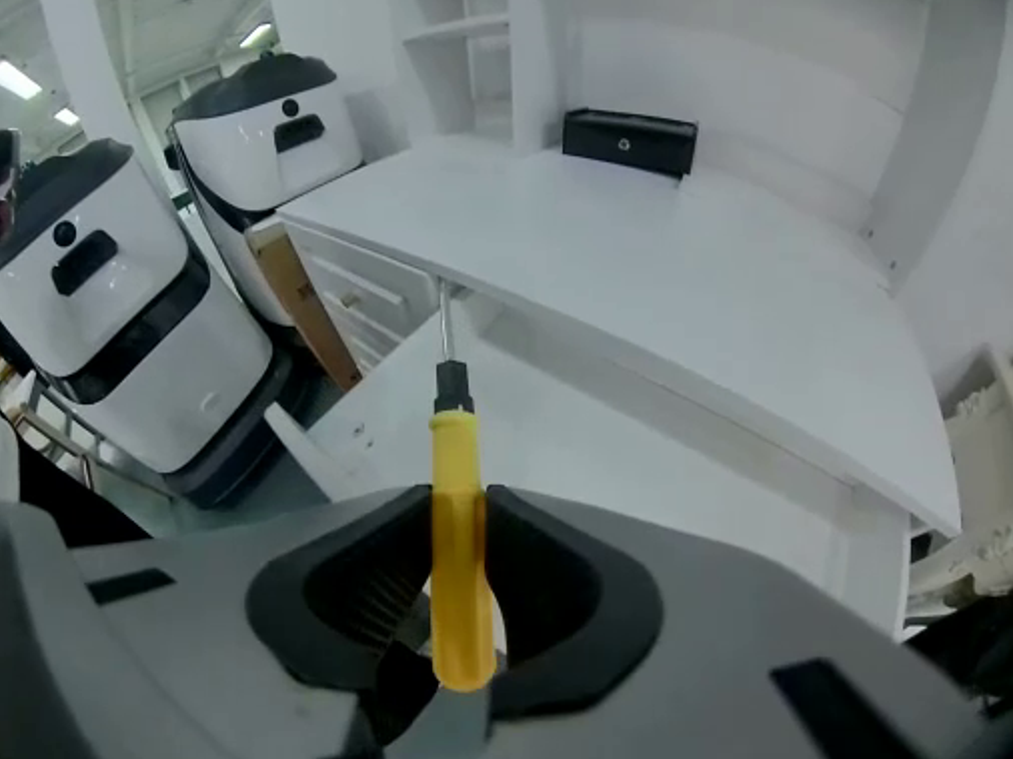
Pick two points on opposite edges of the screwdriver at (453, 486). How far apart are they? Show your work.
Physical size ≈ 1.8 cm
Endpoints: (431, 487), (481, 485)
Size in pixels = √((481 − 431)² + (487 − 485)²) = 50 px
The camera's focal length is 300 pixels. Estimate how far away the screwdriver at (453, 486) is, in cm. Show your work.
Distance from the camera = focal length × physical size / size in pixels = 300 × 1.8 / 50 = 10.8 cm
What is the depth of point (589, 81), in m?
0.488
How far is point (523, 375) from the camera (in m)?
0.336
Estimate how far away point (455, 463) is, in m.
0.106
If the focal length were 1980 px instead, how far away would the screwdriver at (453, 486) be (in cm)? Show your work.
Distance from the camera = focal length × physical size / size in pixels = 1980 × 1.8 / 50 = 71.3 cm
